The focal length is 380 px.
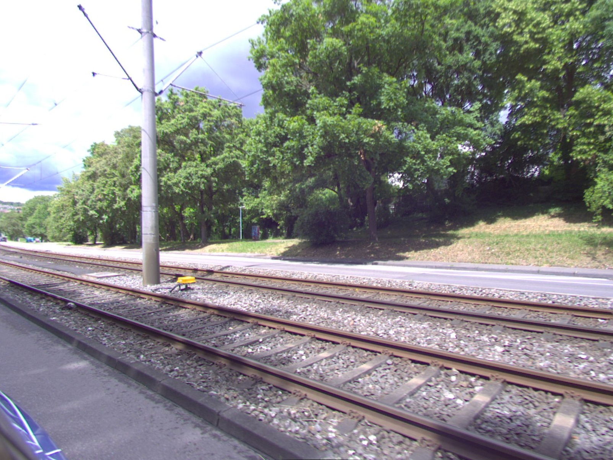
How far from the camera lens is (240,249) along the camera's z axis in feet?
93.0

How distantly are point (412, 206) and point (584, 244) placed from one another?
18.2 metres

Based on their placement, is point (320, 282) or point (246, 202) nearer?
point (320, 282)

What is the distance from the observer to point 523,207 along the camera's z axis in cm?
2445

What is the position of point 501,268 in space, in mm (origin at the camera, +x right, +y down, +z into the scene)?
(7048, 1347, 13495)

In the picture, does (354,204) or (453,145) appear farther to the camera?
(354,204)

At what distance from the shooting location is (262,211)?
161 feet

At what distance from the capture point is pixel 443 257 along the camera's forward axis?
16584 mm

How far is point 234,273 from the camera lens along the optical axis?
45.6ft

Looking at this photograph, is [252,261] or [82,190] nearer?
[252,261]

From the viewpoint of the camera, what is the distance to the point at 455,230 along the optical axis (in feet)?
77.7

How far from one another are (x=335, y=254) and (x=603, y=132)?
1438cm

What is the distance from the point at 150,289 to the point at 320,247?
13.0m

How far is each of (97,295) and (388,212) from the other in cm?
2269

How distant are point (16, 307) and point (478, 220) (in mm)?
23739

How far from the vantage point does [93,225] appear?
141ft

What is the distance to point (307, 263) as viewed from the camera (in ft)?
62.5

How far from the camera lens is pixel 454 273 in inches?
507

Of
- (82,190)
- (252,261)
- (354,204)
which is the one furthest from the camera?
(82,190)

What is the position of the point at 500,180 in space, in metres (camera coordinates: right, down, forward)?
(13.78, -3.39, 26.39)

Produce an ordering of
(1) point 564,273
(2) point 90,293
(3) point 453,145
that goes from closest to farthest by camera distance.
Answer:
(2) point 90,293, (1) point 564,273, (3) point 453,145

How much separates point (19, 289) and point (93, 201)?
31824mm

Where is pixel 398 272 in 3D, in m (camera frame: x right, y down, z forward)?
(3.27, 1.48, 13.46)
